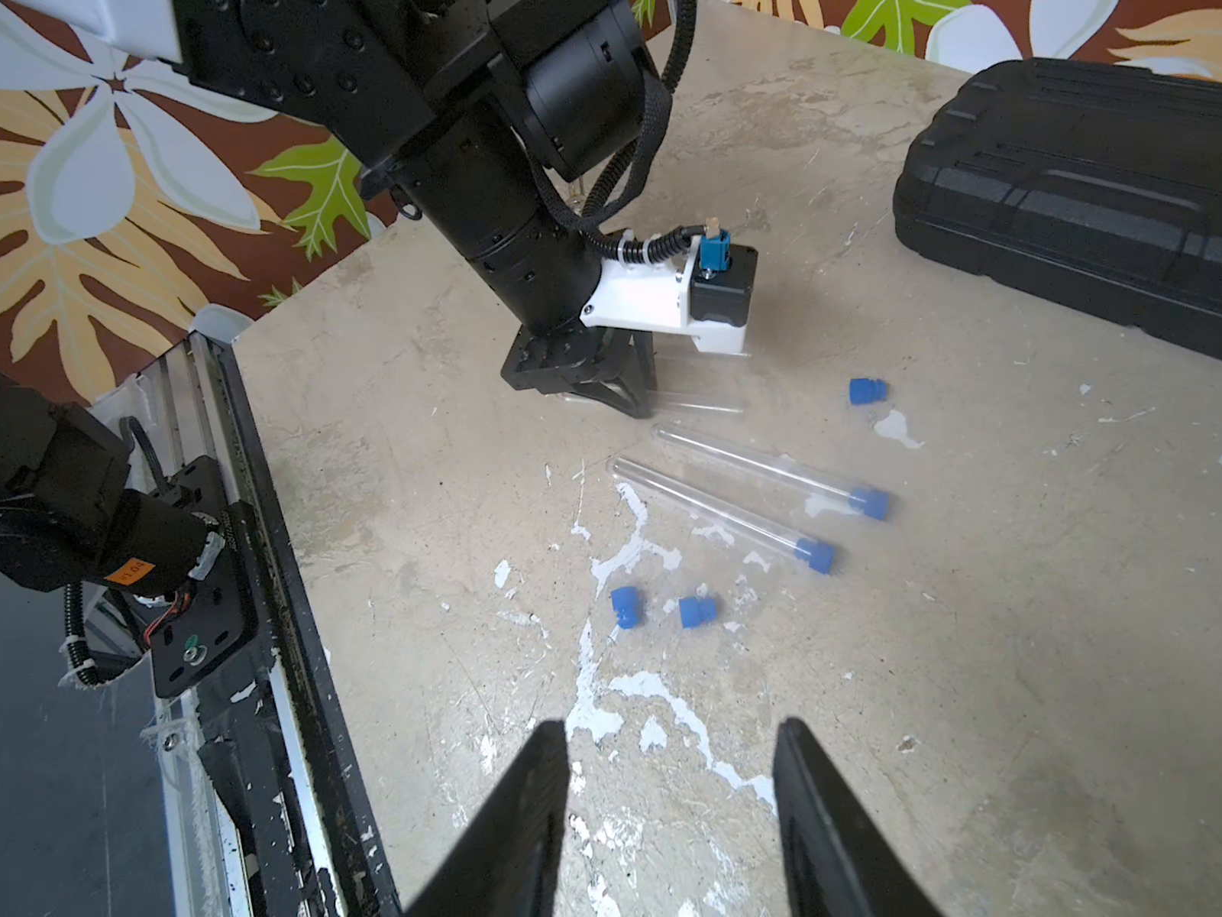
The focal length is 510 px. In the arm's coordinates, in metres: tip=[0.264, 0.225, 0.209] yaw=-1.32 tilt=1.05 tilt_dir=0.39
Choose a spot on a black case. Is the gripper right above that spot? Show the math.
Black case: at (1191, 208)
Where the gripper would land: (755, 789)
Offset right in the picture ≈ 0.257 m
Offset up in the picture ≈ 0.247 m
Picture right, in the arm's axes = (cos(yaw), sin(yaw)) = (cos(-1.32), sin(-1.32)) = (0.248, -0.969)
Picture up, in the arm's axes = (-sin(yaw), cos(yaw)) = (0.969, 0.248)
Move = offset right × picture right + offset up × picture up = 0.257 × (0.248, -0.969) + 0.247 × (0.969, 0.248) = (0.303, -0.188) m
Target = tip + move = (0.264, 0.225) + (0.303, -0.188) = (0.567, 0.037) m
Length of the move = √(0.303² + (-0.188)²) = 0.357 m
Lined up (within 0.02 m)? 0.357 ≥ 0.02, so no
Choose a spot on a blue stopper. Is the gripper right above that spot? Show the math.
Blue stopper: at (864, 390)
Where the gripper would land: (755, 789)
Offset right in the picture ≈ 0.089 m
Offset up in the picture ≈ 0.208 m
Picture right, in the arm's axes = (cos(yaw), sin(yaw)) = (cos(-1.32), sin(-1.32)) = (0.248, -0.969)
Picture up, in the arm's axes = (-sin(yaw), cos(yaw)) = (0.969, 0.248)
Move = offset right × picture right + offset up × picture up = 0.089 × (0.248, -0.969) + 0.208 × (0.969, 0.248) = (0.224, -0.035) m
Target = tip + move = (0.264, 0.225) + (0.224, -0.035) = (0.488, 0.190) m
Length of the move = √(0.224² + (-0.035)²) = 0.227 m
Lined up (within 0.02 m)? 0.227 ≥ 0.02, so no
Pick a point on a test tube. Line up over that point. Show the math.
Test tube: at (768, 533)
Where the gripper would land: (755, 789)
Offset right in the picture ≈ 0.019 m
Offset up in the picture ≈ 0.126 m
Picture right, in the arm's axes = (cos(yaw), sin(yaw)) = (cos(-1.32), sin(-1.32)) = (0.248, -0.969)
Picture up, in the arm's axes = (-sin(yaw), cos(yaw)) = (0.969, 0.248)
Move = offset right × picture right + offset up × picture up = 0.019 × (0.248, -0.969) + 0.126 × (0.969, 0.248) = (0.127, 0.013) m
Target = tip + move = (0.264, 0.225) + (0.127, 0.013) = (0.391, 0.238) m
Length of the move = √(0.127² + 0.013²) = 0.128 m
Lined up before moving (within 0.02 m)? 0.128 ≥ 0.02, so no
